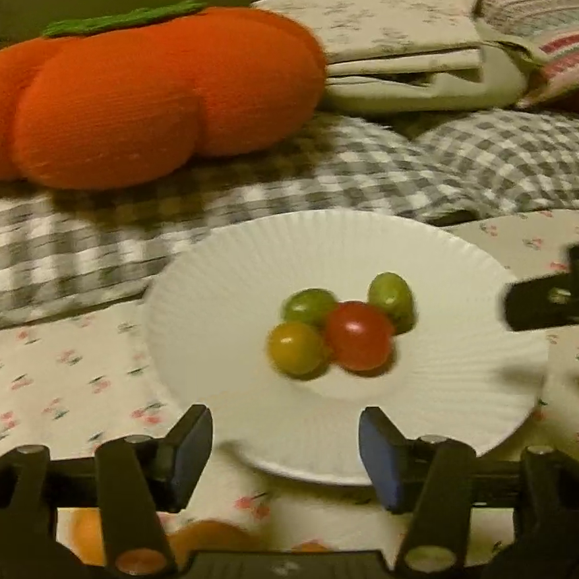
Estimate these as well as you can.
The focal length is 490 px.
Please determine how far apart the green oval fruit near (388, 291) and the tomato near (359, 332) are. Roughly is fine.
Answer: Approx. 40 mm
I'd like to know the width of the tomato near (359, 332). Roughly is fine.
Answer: Approx. 36 mm
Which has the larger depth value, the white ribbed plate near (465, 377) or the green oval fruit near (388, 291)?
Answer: The green oval fruit
